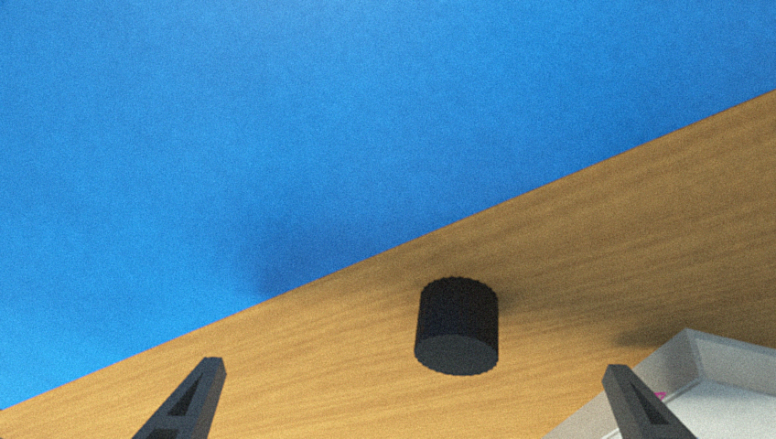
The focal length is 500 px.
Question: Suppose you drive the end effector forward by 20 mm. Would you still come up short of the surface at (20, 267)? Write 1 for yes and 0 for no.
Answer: 1

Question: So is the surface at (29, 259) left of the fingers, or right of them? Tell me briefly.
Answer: Left, I think.

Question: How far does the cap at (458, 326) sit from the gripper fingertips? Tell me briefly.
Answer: Close to 24 mm.

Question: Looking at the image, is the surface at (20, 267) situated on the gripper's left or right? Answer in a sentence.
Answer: For the surface at (20, 267), it's left.

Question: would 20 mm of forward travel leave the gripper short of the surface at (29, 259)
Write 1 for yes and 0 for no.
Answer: 1

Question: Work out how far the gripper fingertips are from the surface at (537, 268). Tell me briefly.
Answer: 44 mm, roughly.

